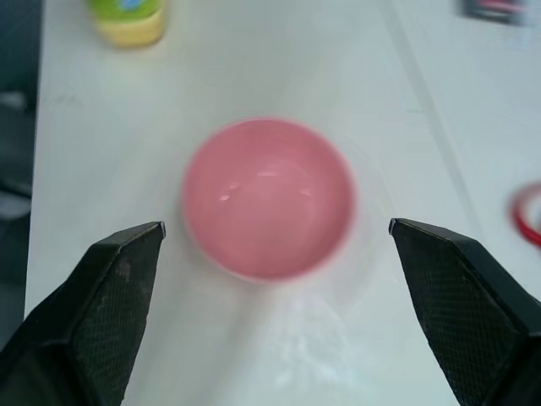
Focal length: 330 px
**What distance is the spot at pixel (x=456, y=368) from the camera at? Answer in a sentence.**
The depth at the spot at pixel (x=456, y=368) is 0.072 meters.

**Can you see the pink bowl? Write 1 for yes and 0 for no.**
1

